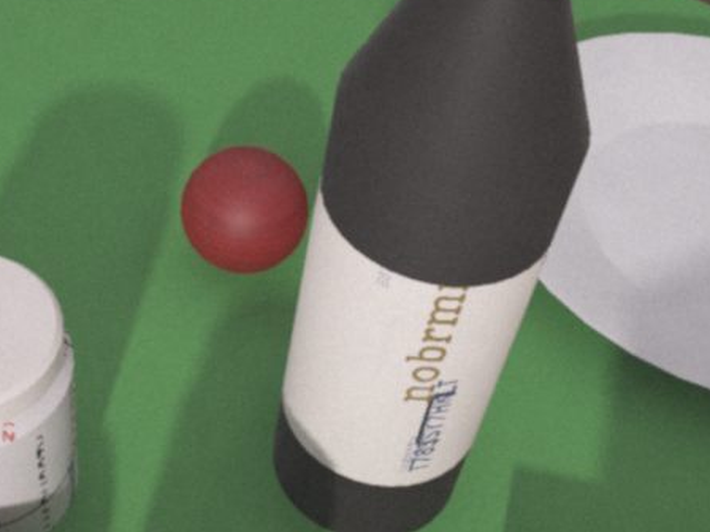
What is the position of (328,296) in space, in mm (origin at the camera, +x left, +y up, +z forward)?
(8, -10, 388)

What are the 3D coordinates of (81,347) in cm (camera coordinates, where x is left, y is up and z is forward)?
(11.5, -3.4, 51.1)

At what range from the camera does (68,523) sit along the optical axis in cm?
45.5

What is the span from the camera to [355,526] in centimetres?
46.2

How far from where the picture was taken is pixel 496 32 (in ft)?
1.033

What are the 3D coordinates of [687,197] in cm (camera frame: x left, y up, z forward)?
(-17.0, 3.5, 62.7)

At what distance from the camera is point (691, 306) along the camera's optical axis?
575mm

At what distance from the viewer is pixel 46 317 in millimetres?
395

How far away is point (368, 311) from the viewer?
0.376 metres

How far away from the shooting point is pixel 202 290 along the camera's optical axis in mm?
542

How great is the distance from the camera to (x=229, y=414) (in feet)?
1.638

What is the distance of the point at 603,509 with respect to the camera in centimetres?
49.6
